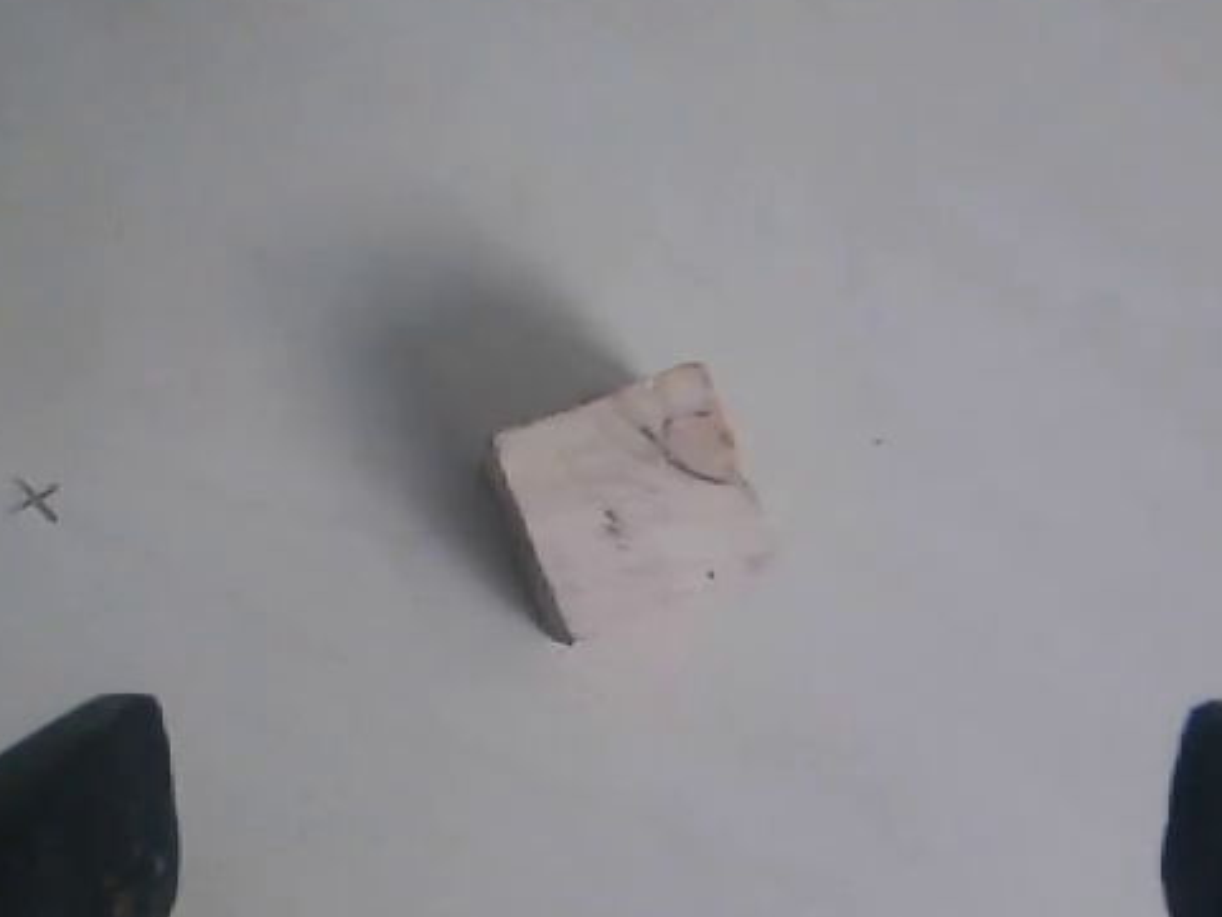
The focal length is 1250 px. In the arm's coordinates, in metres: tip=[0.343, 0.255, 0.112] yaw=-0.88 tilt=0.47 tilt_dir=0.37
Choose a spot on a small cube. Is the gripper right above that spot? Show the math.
Small cube: pixel (628, 504)
Going straight down, the gripper lands at: (549, 656)
Gap right in the image ≈ 0.010 m
Gap up in the image ≈ 0.029 m
Image right, in the arm's axes = (cos(yaw), sin(yaw)) = (cos(-0.88), sin(-0.88)) = (0.637, -0.771)
Image up, in the arm's axes = (-sin(yaw), cos(yaw)) = (0.771, 0.637)
Move = gap right × image right + gap up × image up = 0.010 × (0.637, -0.771) + 0.029 × (0.771, 0.637) = (0.029, 0.011) m
New position = tip + move = (0.343, 0.255) + (0.029, 0.011) = (0.372, 0.266) m
Length of the move = √(0.029² + 0.011²) = 0.031 m
Lined up (within 0.02 m)? 0.031 ≥ 0.02, so no
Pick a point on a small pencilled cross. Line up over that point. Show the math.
Small pencilled cross: pixel (36, 499)
Going straight down, the gripper lands at: (549, 656)
Gap right in the image ≈ -0.094 m
Gap up in the image ≈ 0.029 m
Image right, in the arm's axes = (cos(yaw), sin(yaw)) = (cos(-0.88), sin(-0.88)) = (0.637, -0.771)
Image up, in the arm's axes = (-sin(yaw), cos(yaw)) = (0.771, 0.637)
Move = gap right × image right + gap up × image up = -0.094 × (0.637, -0.771) + 0.029 × (0.771, 0.637) = (-0.038, 0.091) m
New position = tip + move = (0.343, 0.255) + (-0.038, 0.091) = (0.305, 0.346) m
Length of the move = √((-0.038)² + 0.091²) = 0.099 m
Lined up to begin with (within 0.02 m)? 0.099 ≥ 0.02, so no
